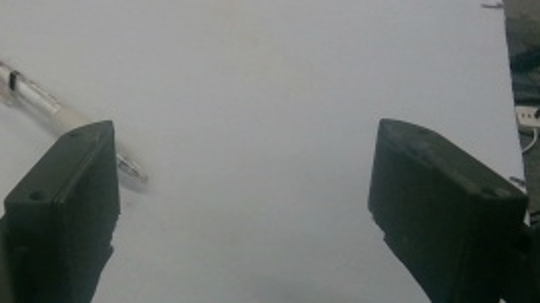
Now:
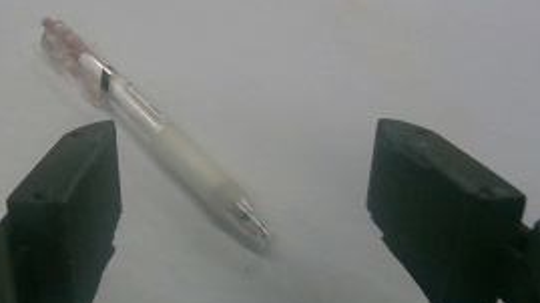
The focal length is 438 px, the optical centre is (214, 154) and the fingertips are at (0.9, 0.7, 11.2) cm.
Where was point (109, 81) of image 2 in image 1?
[15, 81]
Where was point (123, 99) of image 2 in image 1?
[27, 94]
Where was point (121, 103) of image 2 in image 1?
[27, 98]
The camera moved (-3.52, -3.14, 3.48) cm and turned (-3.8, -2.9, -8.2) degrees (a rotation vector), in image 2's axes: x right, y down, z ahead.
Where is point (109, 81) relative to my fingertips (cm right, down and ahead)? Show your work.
In image 1: (15, 81)
Lens distortion: small
Without the rotation = (15, 81) rotated by (3.8, 2.9, 8.2) degrees = (53, 27)
Shift in x = 53 - 109 = -56 px
Pixels from centre = 53 - 214 = -161 px
Depth = (focal length · move right - pixels from centre · move ahead) / shift = (438 · (-3.52) - (-161) · 3.48) / (-56) = (-1541.76 - (-560.28)) / (-56) = -981.48 / (-56) = 17.5 cm
Right of the camera = (x - centre x) · depth / focal length = (109 - 214) · 17.5 / 438 = -4.2 cm
Down from the camera = (y - centre y) · depth / focal length = (81 - 154) · 17.5 / 438 = -2.9 cm
From the fingertips = (right, down, depth) - fingertips = (-4.2, -2.9, 17.5) - (0.9, 0.7, 11.2) = (-5.1, -3.6, 6.3) cm
If I closed now, would that point be between the fingertips? no
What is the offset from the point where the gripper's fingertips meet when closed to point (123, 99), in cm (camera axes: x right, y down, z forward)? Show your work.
In image 1: (27, 94)
Lens distortion: small
Without the rotation = (27, 94) rotated by (3.8, 2.9, 8.2) degrees = (63, 41)
Shift in x = 63 - 123 = -60 px
Pixels from centre = 63 - 214 = -151 px
Depth = (focal length · move right - pixels from centre · move ahead) / shift = (438 · (-3.52) - (-151) · 3.48) / (-60) = (-1541.76 - (-525.48)) / (-60) = -1016.28 / (-60) = 16.9 cm
Right of the camera = (x - centre x) · depth / focal length = (123 - 214) · 16.9 / 438 = -3.5 cm
Down from the camera = (y - centre y) · depth / focal length = (99 - 154) · 16.9 / 438 = -2.1 cm
From the fingertips = (right, down, depth) - fingertips = (-3.5, -2.1, 16.9) - (0.9, 0.7, 11.2) = (-4.4, -2.8, 5.7) cm
If I closed now, would that point be between the fingertips? no
